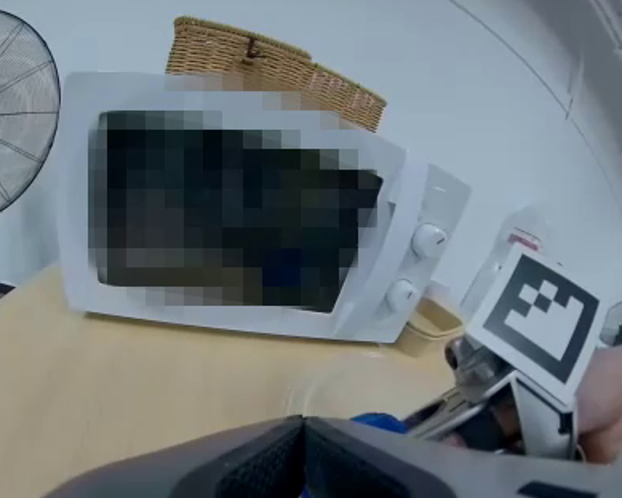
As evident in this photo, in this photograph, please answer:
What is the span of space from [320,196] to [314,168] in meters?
0.027

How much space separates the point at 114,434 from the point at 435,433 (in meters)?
0.226

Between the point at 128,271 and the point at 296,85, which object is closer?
the point at 128,271

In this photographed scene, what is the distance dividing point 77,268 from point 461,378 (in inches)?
14.02

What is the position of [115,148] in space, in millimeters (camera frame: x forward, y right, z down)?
(174, -166, -95)

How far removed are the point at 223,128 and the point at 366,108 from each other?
242 mm

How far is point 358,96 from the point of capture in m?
0.334

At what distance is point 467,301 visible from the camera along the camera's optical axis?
58.14 inches

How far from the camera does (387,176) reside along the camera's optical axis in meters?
0.244

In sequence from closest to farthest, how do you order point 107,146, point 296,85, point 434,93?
1. point 107,146
2. point 296,85
3. point 434,93

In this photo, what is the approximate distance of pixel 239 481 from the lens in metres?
0.049

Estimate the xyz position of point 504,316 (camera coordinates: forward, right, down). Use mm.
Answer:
(99, 96, 29)

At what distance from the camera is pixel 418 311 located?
0.488 m

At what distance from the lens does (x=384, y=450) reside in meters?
0.061

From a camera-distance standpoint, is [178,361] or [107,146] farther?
[178,361]

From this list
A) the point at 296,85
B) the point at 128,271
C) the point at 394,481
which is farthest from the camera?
the point at 296,85

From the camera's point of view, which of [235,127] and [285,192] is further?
[285,192]

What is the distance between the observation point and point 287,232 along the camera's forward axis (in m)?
0.245

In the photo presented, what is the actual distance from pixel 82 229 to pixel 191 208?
11.5 cm

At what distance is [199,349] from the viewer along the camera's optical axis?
0.775ft

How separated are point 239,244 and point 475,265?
1666 mm

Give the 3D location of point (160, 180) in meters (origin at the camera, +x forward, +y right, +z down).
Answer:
(0.196, -0.132, -0.066)

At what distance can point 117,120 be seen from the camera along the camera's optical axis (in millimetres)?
166
